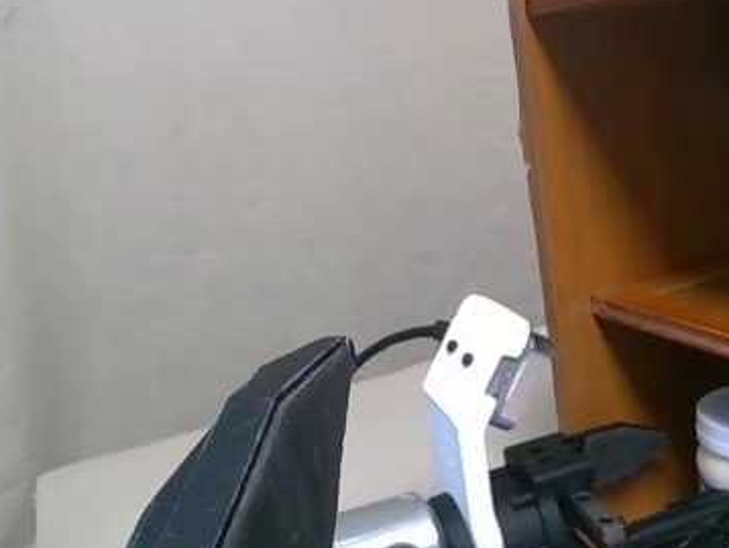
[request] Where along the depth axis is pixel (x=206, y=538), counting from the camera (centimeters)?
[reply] ~7 centimeters
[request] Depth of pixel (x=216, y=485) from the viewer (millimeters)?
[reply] ~78 millimeters
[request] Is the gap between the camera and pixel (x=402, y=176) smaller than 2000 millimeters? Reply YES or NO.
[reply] YES
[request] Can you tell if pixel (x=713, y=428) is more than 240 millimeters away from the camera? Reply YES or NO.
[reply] YES
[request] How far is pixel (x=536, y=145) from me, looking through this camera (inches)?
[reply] ~15 inches
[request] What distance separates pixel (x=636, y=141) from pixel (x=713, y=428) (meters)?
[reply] ~0.16 meters
